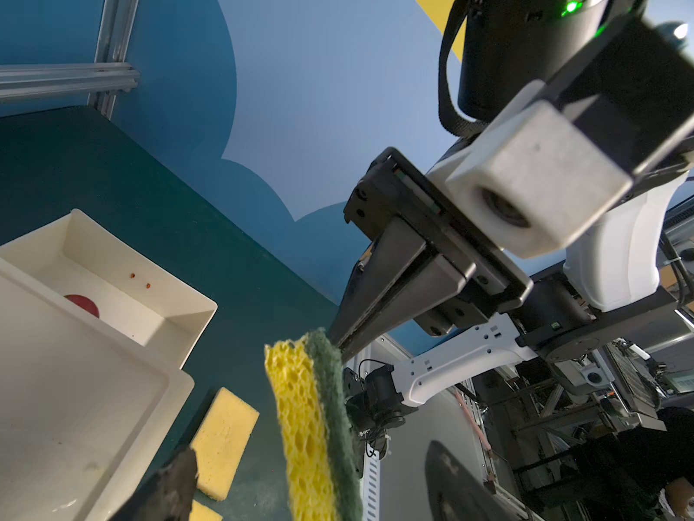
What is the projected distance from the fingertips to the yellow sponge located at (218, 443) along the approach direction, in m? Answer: 0.186 metres
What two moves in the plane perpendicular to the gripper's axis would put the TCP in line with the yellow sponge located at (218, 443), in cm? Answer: 11.8 centimetres left / 25.5 centimetres down
